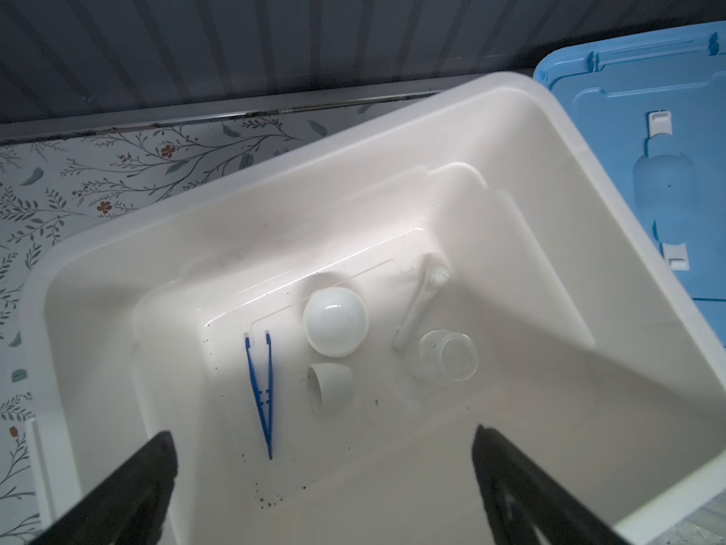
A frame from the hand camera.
Operator: how far forward must the claw go to be level with the blue tweezers
[mm]
Robot: 162 millimetres along the approach axis.
Operator: In the direction the gripper is pointing, how far off is the small white dish at x=335, y=311 (mm)?
Robot: 205 millimetres more.
Operator: The distance from the gripper fingertips to the white bin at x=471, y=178 is what (mm)?
Robot: Approximately 241 millimetres.
Operator: Which way, and how far, should the hand shift sideways to be centered on the blue tweezers (mm)?
Robot: 65 millimetres to the left or so.
Operator: The small white dish at x=335, y=311: left or right of the hand?
Robot: That's right.
